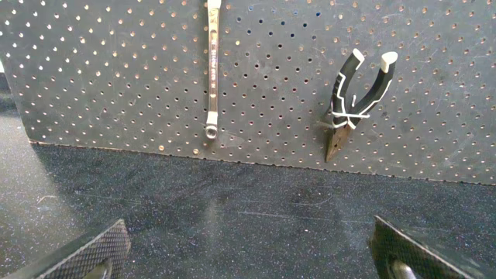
1. How far is it, along the gripper's heading, from the fingertips to the pegboard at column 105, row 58 in mm? Return JSON.
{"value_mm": 256}
2. vertical gripper-frame offset to the pegboard in mm? Return JSON. Use signs: + is down.
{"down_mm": -24}
3. How far are the fingers' ends from the pliers in mm? Return JSON.
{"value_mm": 254}
